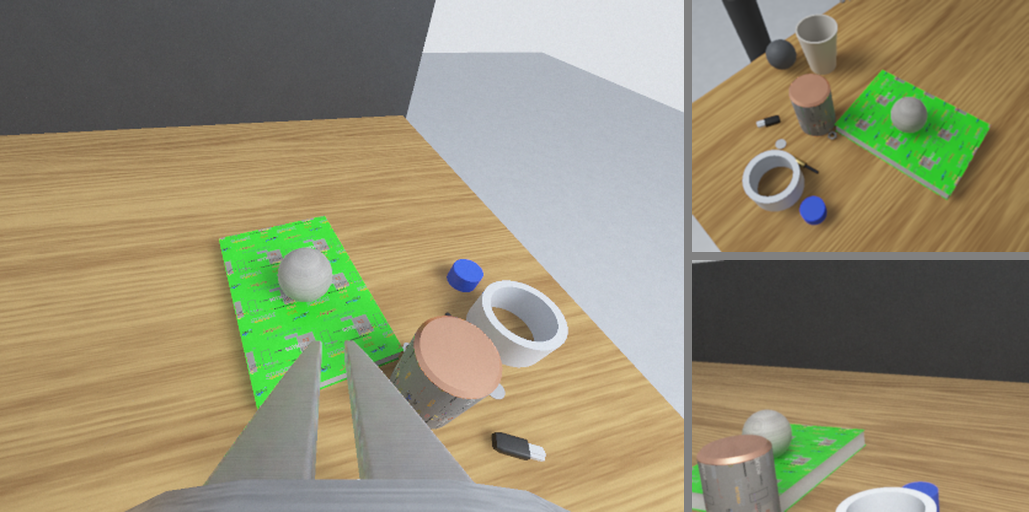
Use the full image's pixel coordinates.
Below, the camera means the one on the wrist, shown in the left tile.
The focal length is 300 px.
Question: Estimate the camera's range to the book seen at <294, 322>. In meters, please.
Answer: Estimated at 0.356 m.

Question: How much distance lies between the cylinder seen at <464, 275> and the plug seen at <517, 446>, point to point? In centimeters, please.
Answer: About 20.5 cm.

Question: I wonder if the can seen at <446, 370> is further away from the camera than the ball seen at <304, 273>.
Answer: nope

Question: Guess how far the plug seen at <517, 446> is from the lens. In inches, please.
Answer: Roughly 12.0 in.

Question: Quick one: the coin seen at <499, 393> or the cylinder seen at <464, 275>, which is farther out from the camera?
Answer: the cylinder

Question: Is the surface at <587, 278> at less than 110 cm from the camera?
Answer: nope

